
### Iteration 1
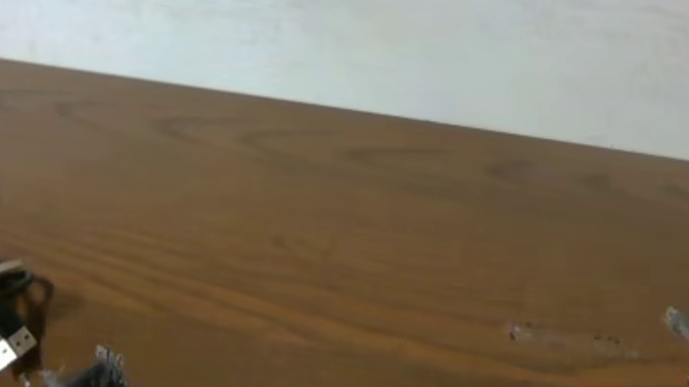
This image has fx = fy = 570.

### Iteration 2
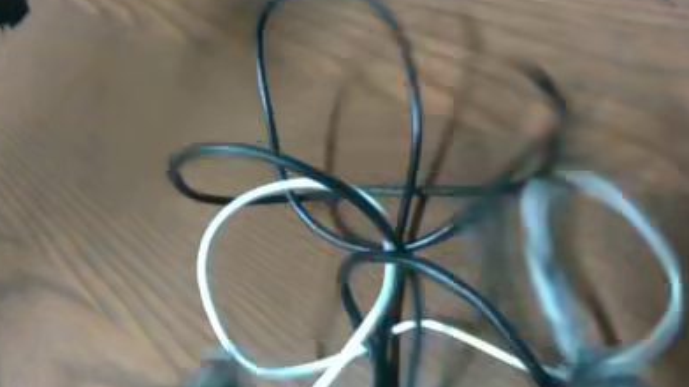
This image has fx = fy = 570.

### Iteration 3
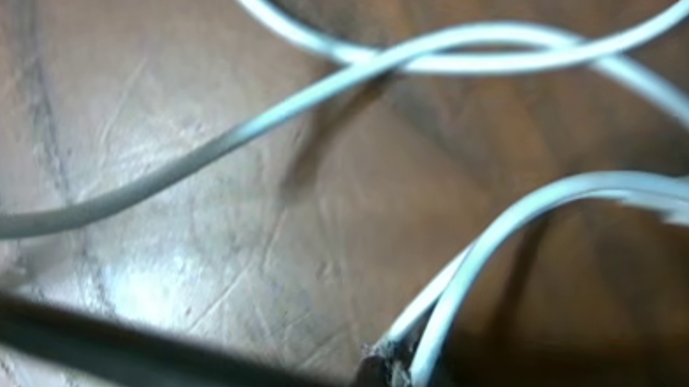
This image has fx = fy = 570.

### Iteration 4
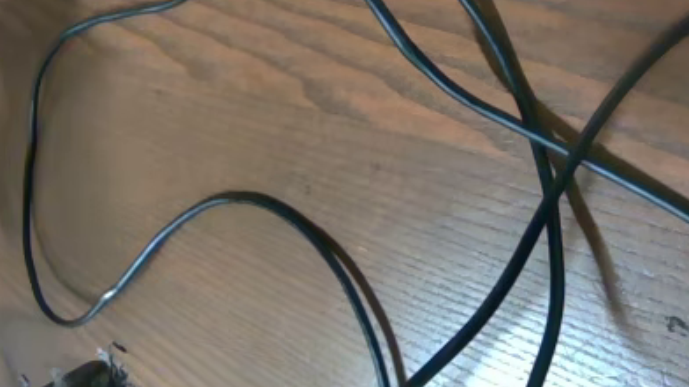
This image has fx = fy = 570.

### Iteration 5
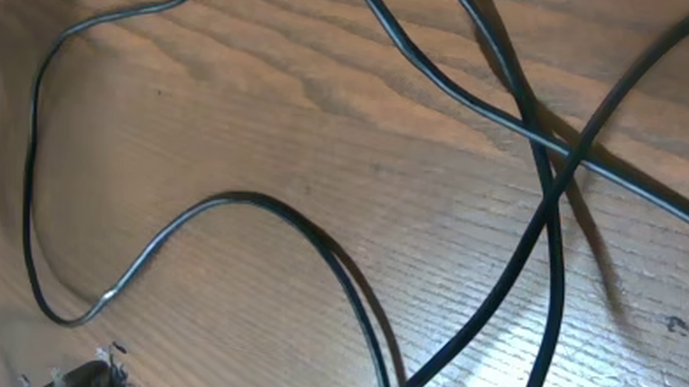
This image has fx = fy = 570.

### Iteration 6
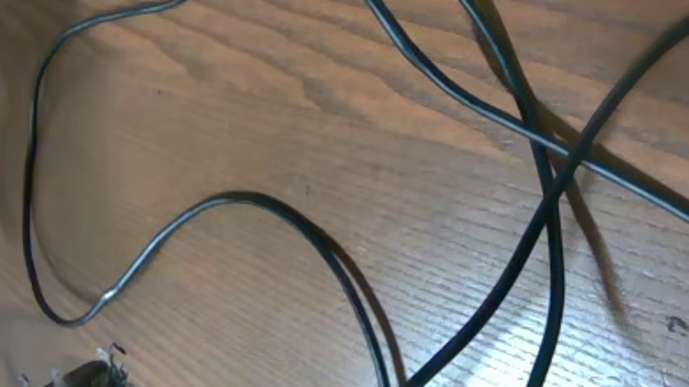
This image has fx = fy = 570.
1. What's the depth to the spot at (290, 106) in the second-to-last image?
26.7 centimeters
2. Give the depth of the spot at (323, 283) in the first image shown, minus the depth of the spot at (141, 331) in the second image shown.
6.2 centimeters
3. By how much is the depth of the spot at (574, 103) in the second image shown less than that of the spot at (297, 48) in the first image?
35.9 centimeters
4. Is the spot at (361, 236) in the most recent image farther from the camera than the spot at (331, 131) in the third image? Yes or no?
yes
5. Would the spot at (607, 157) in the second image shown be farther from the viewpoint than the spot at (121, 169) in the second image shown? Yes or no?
no
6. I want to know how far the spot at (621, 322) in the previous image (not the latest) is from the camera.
18.4 centimeters
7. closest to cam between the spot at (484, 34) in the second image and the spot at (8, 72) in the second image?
the spot at (484, 34) in the second image
